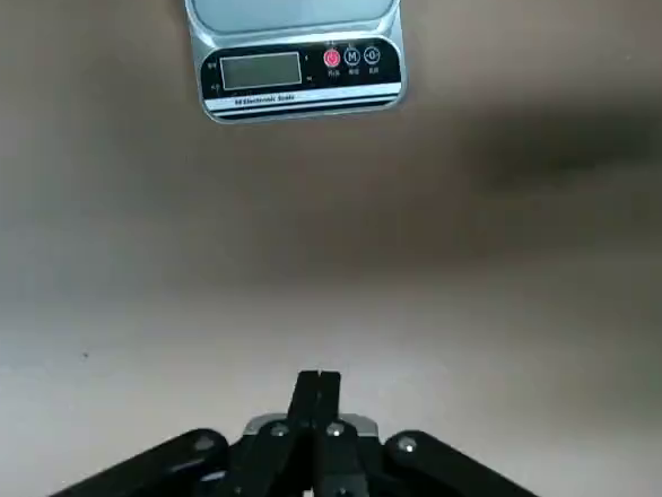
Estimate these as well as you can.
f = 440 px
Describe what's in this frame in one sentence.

A silver electronic scale with a blank display and three round buttons sits at the top of a plain greyish-beige surface, with a black gripper reaching in from the bottom.

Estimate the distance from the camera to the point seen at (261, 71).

Its depth is about 307 mm.

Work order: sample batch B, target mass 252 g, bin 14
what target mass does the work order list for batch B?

The target mass for batch B is 252 g.

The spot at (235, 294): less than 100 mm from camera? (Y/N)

N

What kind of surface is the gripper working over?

A plain, smooth greyish-beige surface

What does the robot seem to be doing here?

Possibly approaching a scale; unclear

